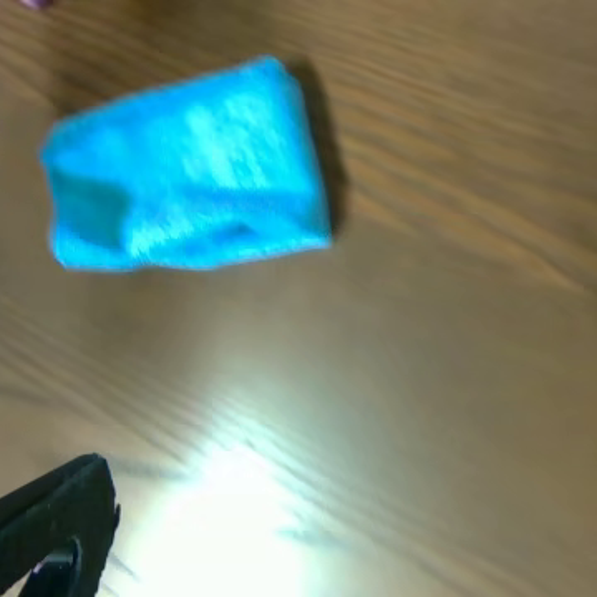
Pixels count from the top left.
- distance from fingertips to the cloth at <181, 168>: 25.2 cm
